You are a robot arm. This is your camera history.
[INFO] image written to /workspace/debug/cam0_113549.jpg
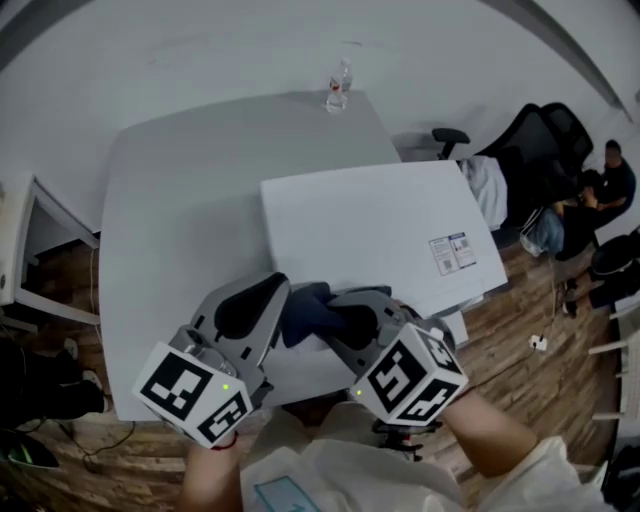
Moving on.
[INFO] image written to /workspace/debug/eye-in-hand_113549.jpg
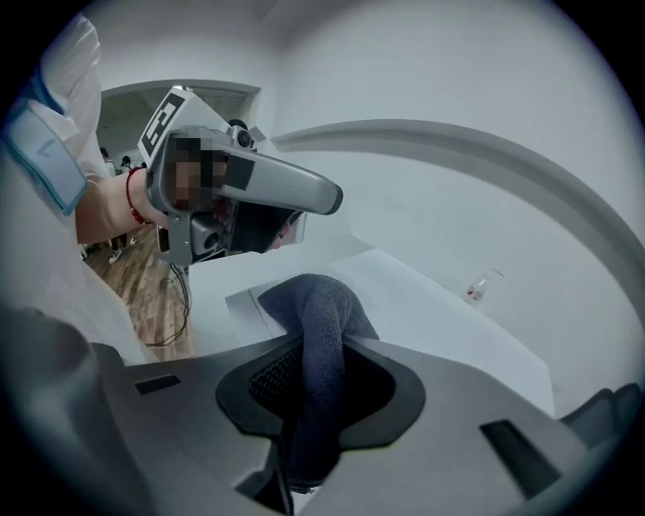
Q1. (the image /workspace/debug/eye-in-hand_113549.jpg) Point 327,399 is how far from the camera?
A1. Approx. 70 millimetres

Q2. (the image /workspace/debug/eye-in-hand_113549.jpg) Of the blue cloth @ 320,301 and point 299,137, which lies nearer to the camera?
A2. The blue cloth @ 320,301

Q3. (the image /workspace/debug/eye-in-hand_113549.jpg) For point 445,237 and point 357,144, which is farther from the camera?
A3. Point 357,144

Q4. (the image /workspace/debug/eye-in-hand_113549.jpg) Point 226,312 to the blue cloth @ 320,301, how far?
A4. Approx. 428 millimetres

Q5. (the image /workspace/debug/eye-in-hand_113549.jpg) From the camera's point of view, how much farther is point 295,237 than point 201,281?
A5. Approx. 1189 millimetres

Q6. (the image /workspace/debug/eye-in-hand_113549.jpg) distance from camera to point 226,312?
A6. Approx. 397 millimetres

